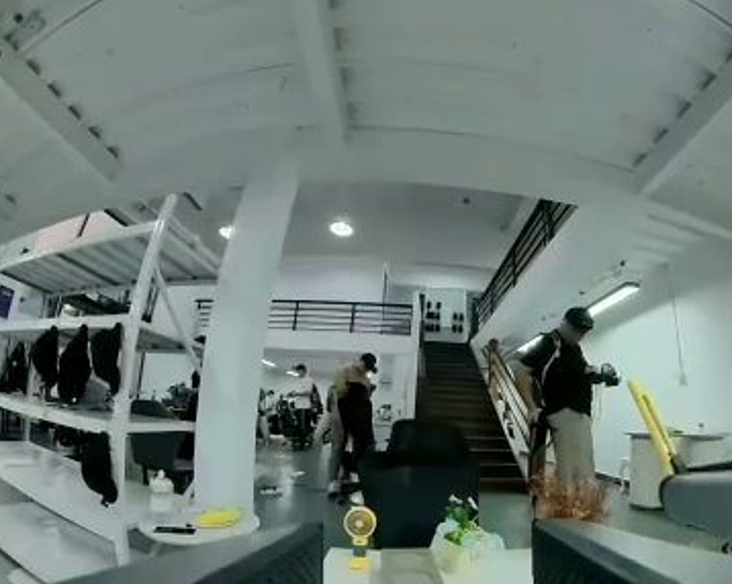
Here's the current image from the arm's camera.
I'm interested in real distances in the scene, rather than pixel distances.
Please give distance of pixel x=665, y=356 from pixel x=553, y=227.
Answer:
6.4 feet
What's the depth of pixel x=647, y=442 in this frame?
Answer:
6.1 feet
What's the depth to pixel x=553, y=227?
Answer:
10.5 feet
